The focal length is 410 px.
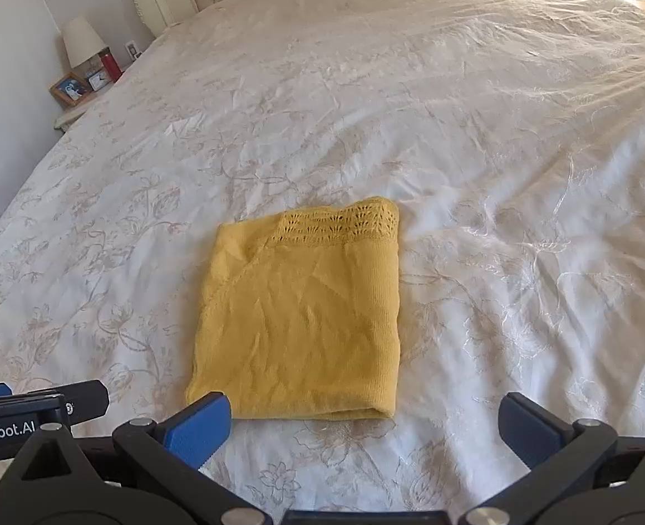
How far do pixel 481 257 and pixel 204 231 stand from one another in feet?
1.15

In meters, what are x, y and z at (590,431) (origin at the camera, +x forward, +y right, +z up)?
(0.072, 0.059, -0.036)

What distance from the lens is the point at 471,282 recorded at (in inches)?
13.89

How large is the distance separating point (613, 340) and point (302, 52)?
937 millimetres

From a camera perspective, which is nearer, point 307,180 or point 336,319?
point 336,319

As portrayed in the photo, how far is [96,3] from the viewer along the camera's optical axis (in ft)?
5.20

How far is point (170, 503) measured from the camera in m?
0.06

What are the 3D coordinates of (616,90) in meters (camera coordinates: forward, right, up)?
(0.460, 0.422, 0.271)

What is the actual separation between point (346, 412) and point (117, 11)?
87.64 inches

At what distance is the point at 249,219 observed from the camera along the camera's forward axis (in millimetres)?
525

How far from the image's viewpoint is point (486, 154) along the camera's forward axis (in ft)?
1.58

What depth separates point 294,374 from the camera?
13.40 inches

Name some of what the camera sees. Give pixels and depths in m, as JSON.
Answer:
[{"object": "bed", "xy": [530, 158], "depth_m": 0.452}]

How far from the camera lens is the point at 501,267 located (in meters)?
0.36

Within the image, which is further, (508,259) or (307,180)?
(307,180)

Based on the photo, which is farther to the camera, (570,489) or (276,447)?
(276,447)

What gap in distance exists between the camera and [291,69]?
33.98 inches

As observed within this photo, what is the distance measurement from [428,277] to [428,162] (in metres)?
0.20
